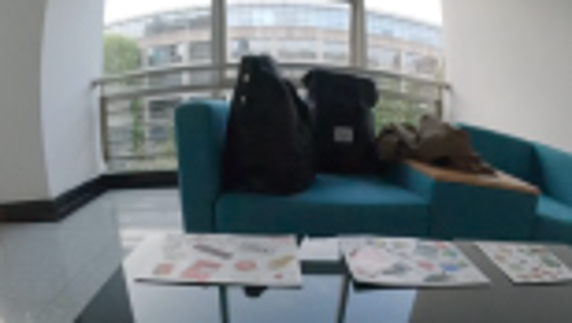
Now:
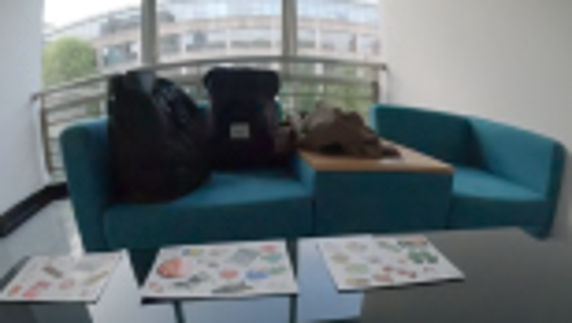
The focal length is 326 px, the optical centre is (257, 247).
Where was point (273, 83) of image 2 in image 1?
[370, 92]
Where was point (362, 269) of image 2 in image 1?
[517, 267]
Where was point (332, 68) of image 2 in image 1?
[397, 84]
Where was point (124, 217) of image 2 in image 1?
[243, 206]
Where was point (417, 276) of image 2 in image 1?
[552, 275]
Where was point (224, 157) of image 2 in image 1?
[326, 159]
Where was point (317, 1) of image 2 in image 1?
[385, 16]
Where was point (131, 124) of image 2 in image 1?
[261, 110]
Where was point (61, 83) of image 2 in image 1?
[122, 73]
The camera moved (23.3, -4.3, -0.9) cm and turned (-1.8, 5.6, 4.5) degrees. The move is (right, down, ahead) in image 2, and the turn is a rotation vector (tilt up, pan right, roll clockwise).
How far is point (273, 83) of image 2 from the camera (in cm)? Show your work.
Match in image 1: (370, 92)
Lens distortion: too large to triangulate
Depth by eye ≈ 117.1 cm
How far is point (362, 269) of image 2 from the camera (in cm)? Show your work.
Match in image 1: (517, 267)
Lens distortion: too large to triangulate
Depth by eye ≈ 44.5 cm
